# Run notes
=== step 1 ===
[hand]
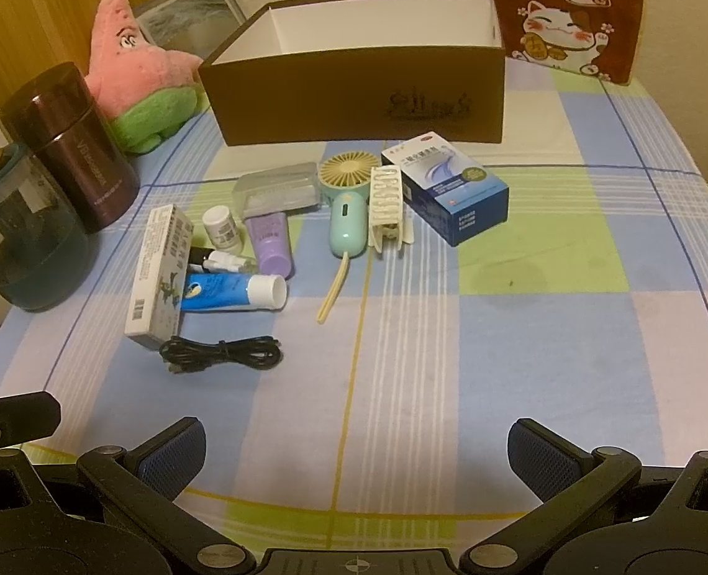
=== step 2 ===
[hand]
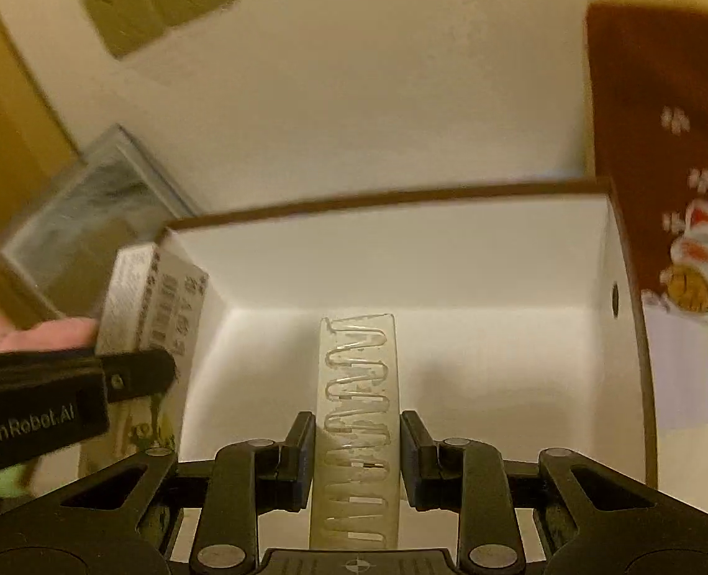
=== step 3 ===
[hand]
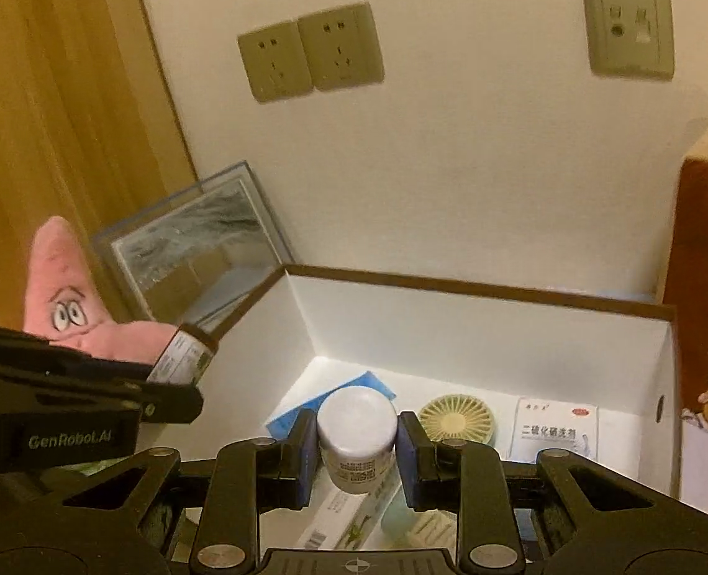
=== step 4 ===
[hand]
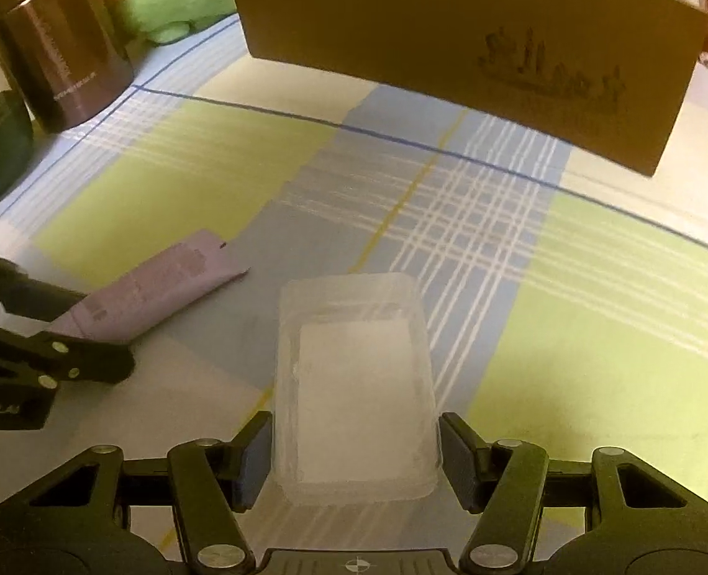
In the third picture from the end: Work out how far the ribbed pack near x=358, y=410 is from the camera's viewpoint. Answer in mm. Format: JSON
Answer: {"result_mm": 128}
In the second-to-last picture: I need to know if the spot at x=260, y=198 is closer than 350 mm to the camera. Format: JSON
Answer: {"result": false}
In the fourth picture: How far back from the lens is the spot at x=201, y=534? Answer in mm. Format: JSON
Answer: {"result_mm": 60}
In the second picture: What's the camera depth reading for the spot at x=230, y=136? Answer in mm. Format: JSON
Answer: {"result_mm": 484}
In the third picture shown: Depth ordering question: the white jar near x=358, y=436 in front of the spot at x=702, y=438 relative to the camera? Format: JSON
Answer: {"result": true}
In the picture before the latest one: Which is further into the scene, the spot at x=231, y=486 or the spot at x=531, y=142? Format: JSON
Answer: {"result": "spot at x=531, y=142"}
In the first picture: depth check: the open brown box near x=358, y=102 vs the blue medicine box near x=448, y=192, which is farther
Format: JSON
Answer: {"result": "open brown box"}
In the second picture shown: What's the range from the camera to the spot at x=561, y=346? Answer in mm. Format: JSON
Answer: {"result_mm": 303}
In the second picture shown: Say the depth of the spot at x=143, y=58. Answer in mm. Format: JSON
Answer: {"result_mm": 419}
